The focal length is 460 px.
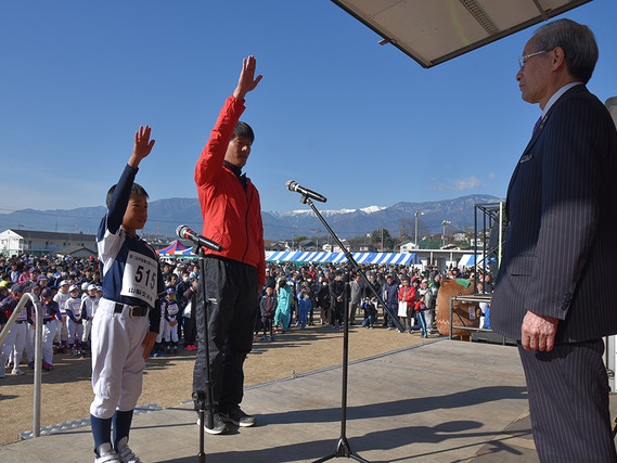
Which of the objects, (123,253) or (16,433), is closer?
(123,253)

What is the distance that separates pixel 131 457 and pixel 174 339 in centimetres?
901

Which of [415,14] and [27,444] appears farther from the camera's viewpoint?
[415,14]

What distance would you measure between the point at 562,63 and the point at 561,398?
4.31 feet

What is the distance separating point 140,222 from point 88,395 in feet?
17.4

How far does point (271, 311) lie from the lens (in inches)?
562

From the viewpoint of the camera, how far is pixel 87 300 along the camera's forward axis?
1045 cm

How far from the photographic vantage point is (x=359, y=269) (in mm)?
3547

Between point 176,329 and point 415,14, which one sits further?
point 176,329

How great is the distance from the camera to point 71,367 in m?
9.47

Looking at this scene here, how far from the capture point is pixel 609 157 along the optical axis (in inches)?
67.4

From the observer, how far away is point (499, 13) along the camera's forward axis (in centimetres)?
408

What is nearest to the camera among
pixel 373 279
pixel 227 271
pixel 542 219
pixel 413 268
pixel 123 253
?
pixel 542 219

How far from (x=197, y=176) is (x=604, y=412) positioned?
2.91 m

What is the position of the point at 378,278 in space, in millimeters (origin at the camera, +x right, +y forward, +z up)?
(3577, 23331, -2378)

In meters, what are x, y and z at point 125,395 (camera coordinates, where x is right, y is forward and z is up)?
(-1.18, 2.92, -1.05)

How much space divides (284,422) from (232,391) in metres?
0.50

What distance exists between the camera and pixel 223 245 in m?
3.53

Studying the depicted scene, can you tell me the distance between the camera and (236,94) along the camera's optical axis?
330 centimetres

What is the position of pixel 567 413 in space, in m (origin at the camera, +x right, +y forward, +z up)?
(0.92, 1.63, -0.65)

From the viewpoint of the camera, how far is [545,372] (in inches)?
66.9

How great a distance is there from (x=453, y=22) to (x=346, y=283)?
8.83 feet

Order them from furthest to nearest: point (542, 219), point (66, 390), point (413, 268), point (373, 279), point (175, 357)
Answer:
point (413, 268), point (373, 279), point (175, 357), point (66, 390), point (542, 219)
